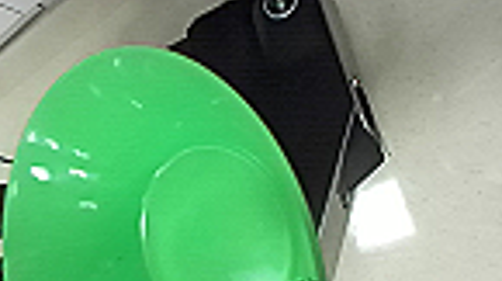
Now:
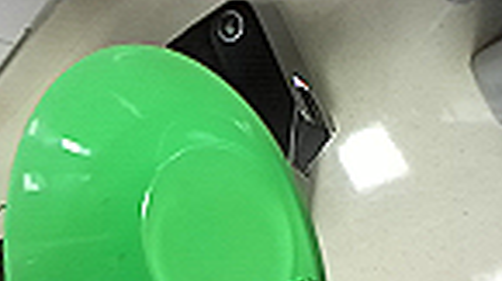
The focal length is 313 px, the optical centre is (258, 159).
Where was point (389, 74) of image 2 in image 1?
[451, 105]
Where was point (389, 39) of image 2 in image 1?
[455, 64]
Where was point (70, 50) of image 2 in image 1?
[85, 33]
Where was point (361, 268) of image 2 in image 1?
out of view
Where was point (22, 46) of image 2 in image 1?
[35, 23]
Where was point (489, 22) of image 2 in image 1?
out of view
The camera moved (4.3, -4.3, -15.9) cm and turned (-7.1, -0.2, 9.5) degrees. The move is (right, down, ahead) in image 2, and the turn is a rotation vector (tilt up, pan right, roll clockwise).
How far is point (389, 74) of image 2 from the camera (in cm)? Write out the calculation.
Same point in image 1: (451, 105)
Lens distortion: small
Corrected for the turn = (451, 105) rotated by (7.1, 0.2, -9.5) degrees = (444, 31)
Shift in x = 444 - 389 = 55 px
Pixels from centre = 444 - 258 = 186 px
Depth = (focal length * move right - pixels from centre * move ahead) / shift = (313 * 4.3 - 186 * (-15.9)) / 55 = (1345.9 - (-2957.4)) / 55 = 4303.3 / 55 = 78.2 cm
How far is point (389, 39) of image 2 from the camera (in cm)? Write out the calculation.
Same point in image 1: (455, 64)
Lens distortion: small
Corrected for the turn = (455, 64) rotated by (7.1, 0.2, -9.5) degrees = (445, -14)
Shift in x = 445 - 389 = 56 px
Pixels from centre = 445 - 258 = 187 px
Depth = (focal length * move right - pixels from centre * move ahead) / shift = (313 * 4.3 - 187 * (-15.9)) / 56 = (1345.9 - (-2973.3)) / 56 = 4319.2 / 56 = 77.1 cm
